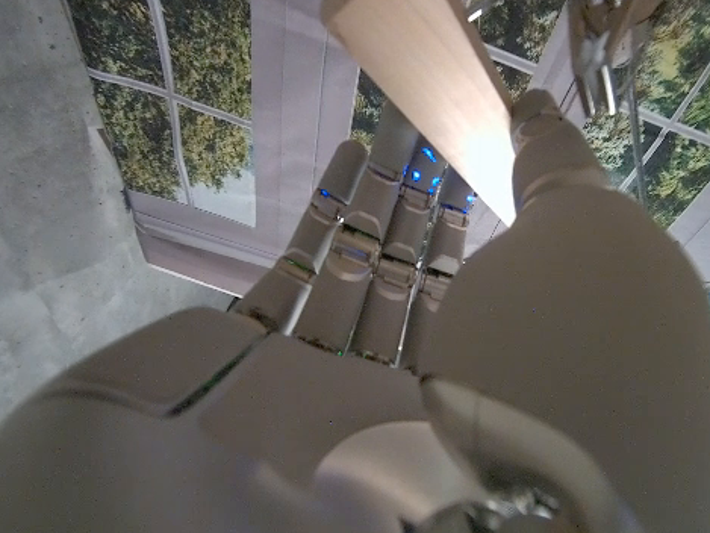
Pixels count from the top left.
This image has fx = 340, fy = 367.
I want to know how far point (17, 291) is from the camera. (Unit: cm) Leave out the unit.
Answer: 68.5
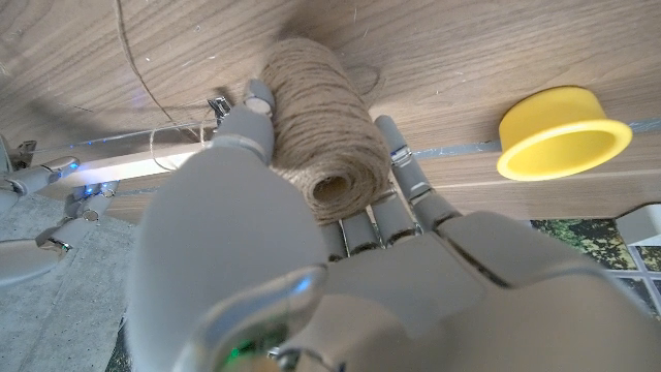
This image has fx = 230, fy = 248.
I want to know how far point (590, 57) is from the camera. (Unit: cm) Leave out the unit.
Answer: 17.6
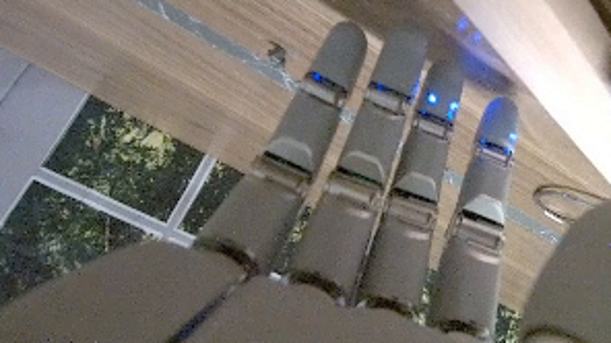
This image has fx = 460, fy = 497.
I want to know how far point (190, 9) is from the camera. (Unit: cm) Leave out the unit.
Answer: 25.4
